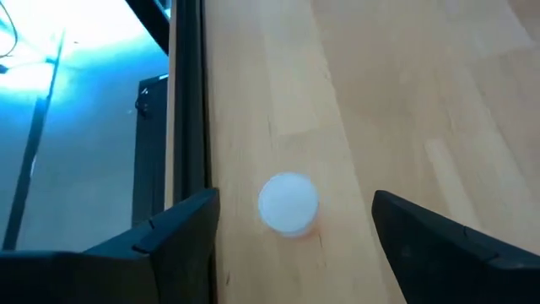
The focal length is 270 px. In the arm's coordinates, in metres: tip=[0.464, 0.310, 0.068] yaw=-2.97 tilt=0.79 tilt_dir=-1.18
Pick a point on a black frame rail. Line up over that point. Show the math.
Black frame rail: pixel (187, 127)
Going straight down, the gripper lands at: (299, 206)
Gap right in the picture: about -0.082 m
Gap up in the picture: about 0.070 m
Picture right, in the arm's axes = (cos(yaw), sin(yaw)) = (cos(-2.97), sin(-2.97)) = (-0.985, -0.171)
Picture up, in the arm's axes = (-sin(yaw), cos(yaw)) = (0.171, -0.985)
Move = gap right * picture right + gap up * picture up = -0.082 * (-0.985, -0.171) + 0.070 * (0.171, -0.985) = (0.093, -0.055) m
Target = tip + move = (0.464, 0.310) + (0.093, -0.055) = (0.557, 0.255) m
Distance to move = sqrt(0.093^2 + (-0.055)^2) = 0.108 m
Already lined up (within 0.02 m)? 0.108 >= 0.02, so no
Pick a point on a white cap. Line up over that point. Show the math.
White cap: pixel (289, 203)
Going straight down, the gripper lands at: (299, 206)
Gap right in the picture: about -0.004 m
Gap up in the picture: about 0.002 m
Picture right, in the arm's axes = (cos(yaw), sin(yaw)) = (cos(-2.97), sin(-2.97)) = (-0.985, -0.171)
Picture up, in the arm's axes = (-sin(yaw), cos(yaw)) = (0.171, -0.985)
Move = gap right * picture right + gap up * picture up = -0.004 * (-0.985, -0.171) + 0.002 * (0.171, -0.985) = (0.004, -0.001) m
Target = tip + move = (0.464, 0.310) + (0.004, -0.001) = (0.468, 0.309) m
Distance to move = sqrt(0.004^2 + (-0.001)^2) = 0.004 m
Already lined up (within 0.02 m)? 0.004 < 0.02, so yes
